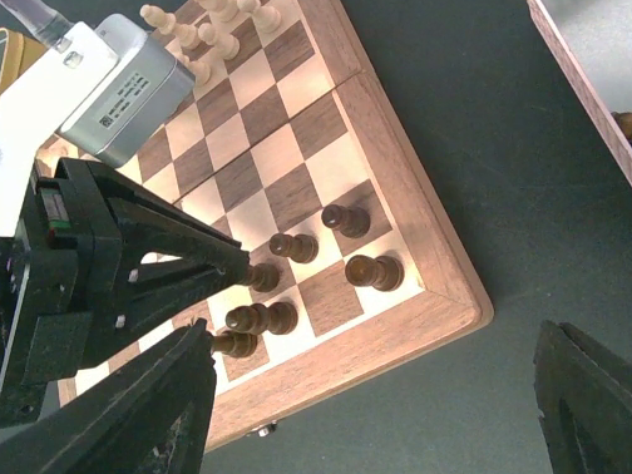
Query: How far do I need to slide sideways to line up with the board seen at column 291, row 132, in cm? A rough figure will do. Spell it out.
Result: five centimetres to the left
Query: By how much should the gripper move forward to bring its tips level with the board, in cm? A rough figure will do. Spell it out.
Result: nineteen centimetres
